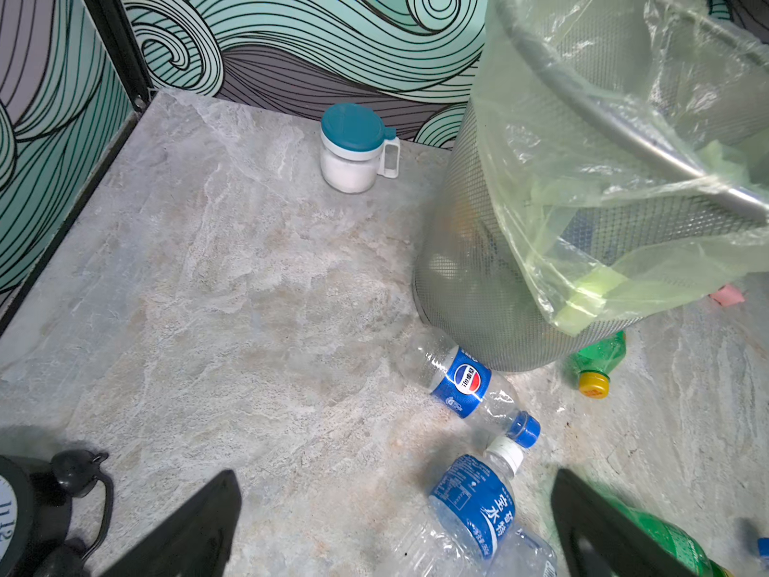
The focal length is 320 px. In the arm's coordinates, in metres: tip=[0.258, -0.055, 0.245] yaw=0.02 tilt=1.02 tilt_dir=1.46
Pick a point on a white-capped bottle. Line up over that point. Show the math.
White-capped bottle: at (475, 504)
Going straight down, the gripper lands at: (337, 501)
Offset right in the image ≈ 0.107 m
Offset up in the image ≈ -0.004 m
Image right, in the arm's axes = (cos(yaw), sin(yaw)) = (cos(0.02), sin(0.02)) = (1.000, 0.020)
Image up, in the arm's axes = (-sin(yaw), cos(yaw)) = (-0.020, 1.000)
Move = offset right × image right + offset up × image up = 0.107 × (1.000, 0.020) + (-0.004) × (-0.020, 1.000) = (0.107, -0.002) m
New position = tip + move = (0.258, -0.055) + (0.107, -0.002) = (0.365, -0.057) m
Distance to move = √(0.107² + (-0.002)²) = 0.107 m
Lined up to begin with (within 0.02 m)? 0.107 ≥ 0.02, so no
